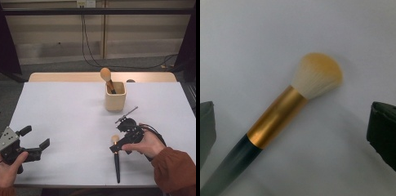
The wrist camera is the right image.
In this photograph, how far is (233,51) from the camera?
0.463 ft

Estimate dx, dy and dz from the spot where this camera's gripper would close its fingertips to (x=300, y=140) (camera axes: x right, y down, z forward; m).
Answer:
(0.007, 0.025, 0.020)

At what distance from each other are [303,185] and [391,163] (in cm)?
6.9

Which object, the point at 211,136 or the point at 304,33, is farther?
the point at 304,33

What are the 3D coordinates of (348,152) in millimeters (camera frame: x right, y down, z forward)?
(35, 38, 130)

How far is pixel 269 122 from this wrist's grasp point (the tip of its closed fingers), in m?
0.018

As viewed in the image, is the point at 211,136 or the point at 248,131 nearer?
the point at 211,136

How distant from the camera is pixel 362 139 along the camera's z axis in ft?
0.427

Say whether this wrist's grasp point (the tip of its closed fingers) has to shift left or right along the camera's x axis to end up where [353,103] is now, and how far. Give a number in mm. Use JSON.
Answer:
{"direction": "right", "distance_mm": 45}

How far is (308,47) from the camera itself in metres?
0.137

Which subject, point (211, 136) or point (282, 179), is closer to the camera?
point (211, 136)

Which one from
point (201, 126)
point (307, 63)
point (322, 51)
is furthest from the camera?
point (322, 51)

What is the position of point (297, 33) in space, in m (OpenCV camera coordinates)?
(-0.001, -0.050, 0.139)

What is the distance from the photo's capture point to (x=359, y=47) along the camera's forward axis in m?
0.135

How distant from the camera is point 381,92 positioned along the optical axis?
0.431ft

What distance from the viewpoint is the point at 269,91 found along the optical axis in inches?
5.38

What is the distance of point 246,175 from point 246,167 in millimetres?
14

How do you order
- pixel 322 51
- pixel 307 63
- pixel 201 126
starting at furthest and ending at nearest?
pixel 322 51
pixel 307 63
pixel 201 126

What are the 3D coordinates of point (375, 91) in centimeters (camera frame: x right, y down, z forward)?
(5.3, -0.4, 13.2)

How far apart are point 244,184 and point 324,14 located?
14.4cm

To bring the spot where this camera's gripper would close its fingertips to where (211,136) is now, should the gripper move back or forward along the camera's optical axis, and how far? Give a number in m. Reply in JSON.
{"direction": "back", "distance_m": 0.024}

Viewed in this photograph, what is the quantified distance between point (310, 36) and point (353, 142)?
8.4 cm

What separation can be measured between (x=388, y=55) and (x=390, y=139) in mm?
74

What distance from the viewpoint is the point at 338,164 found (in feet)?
0.426

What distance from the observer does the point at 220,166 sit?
12.5 cm

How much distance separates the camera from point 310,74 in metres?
0.111

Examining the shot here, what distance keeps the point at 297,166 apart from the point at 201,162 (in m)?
0.073
